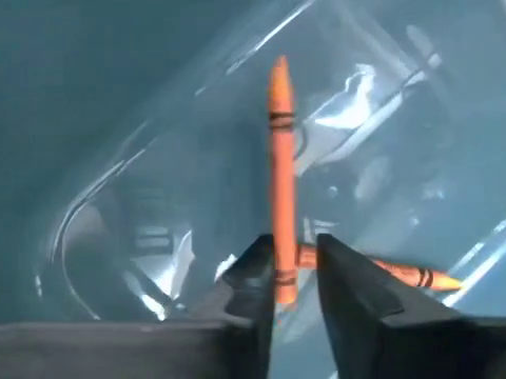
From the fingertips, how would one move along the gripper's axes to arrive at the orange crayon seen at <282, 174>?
0.005 m to the left; 0.025 m up; 0.004 m forward
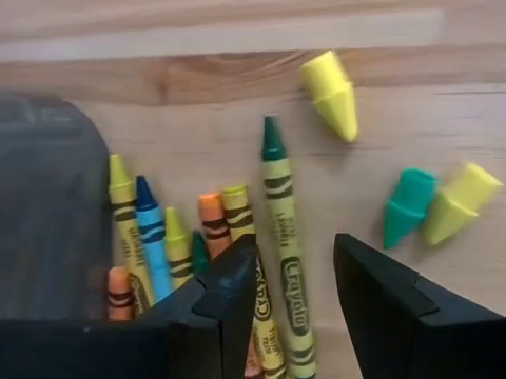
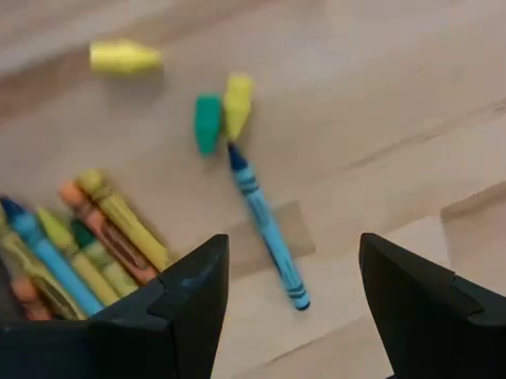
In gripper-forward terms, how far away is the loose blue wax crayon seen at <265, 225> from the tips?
0.050 m
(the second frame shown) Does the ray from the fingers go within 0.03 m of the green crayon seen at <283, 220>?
yes
